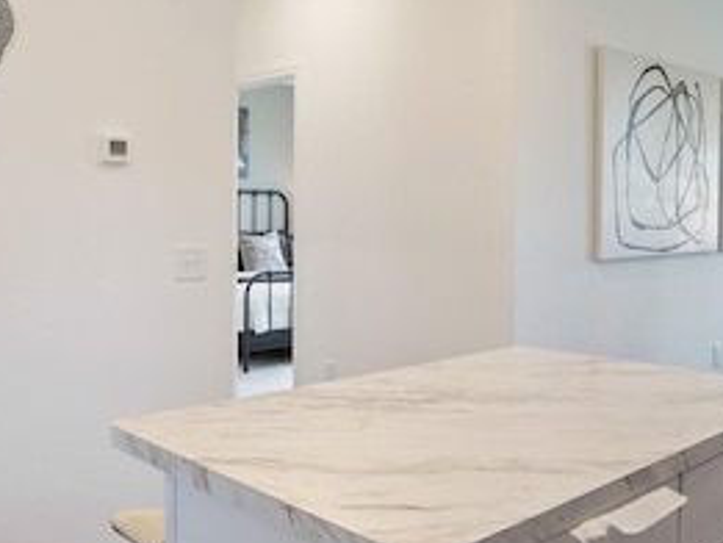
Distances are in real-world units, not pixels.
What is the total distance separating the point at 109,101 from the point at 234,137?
52 centimetres

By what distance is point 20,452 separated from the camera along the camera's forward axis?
9.27ft

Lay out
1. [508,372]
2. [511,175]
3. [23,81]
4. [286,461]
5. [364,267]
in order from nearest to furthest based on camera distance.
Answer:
[286,461], [508,372], [23,81], [511,175], [364,267]

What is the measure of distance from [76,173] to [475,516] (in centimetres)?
216

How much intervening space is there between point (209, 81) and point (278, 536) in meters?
2.28

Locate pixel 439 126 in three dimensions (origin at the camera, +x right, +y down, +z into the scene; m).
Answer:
(0.36, -0.67, 3.85)

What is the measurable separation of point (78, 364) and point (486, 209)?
176 cm

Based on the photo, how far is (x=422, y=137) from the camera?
3932 millimetres

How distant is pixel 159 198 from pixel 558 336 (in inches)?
73.1

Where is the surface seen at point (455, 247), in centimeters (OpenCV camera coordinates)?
(42, -11, 382)

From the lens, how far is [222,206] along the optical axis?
3252 millimetres

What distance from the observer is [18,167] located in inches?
108

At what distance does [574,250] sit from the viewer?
12.8 ft

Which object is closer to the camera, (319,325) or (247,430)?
(247,430)

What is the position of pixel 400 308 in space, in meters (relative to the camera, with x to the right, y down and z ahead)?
(0.19, 0.17, 4.09)

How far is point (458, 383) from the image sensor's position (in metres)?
1.93

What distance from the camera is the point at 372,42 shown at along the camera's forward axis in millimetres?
4141

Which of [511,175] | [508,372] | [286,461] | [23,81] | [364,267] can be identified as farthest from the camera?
[364,267]

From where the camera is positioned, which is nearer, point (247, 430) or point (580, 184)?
point (247, 430)

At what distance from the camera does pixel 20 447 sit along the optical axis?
283 cm

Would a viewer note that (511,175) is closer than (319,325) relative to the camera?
Yes

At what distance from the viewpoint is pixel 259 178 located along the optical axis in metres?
8.23

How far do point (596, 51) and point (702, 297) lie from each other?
1.66 metres
